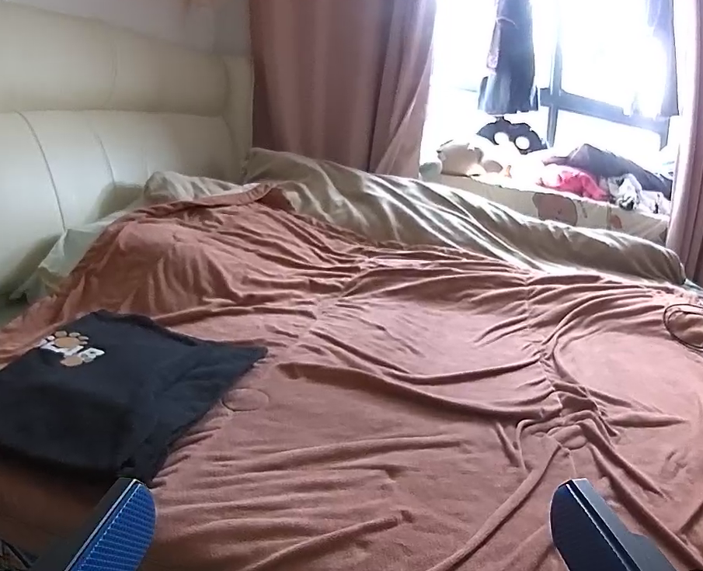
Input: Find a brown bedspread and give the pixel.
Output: (x=423, y=385)
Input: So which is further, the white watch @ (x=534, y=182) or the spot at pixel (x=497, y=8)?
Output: White watch not visible
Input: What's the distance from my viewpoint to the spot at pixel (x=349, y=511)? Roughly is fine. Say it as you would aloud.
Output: Thirty-seven centimetres
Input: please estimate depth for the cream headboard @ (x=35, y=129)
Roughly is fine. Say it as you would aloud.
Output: Eighty-one centimetres
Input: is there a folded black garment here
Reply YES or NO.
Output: YES
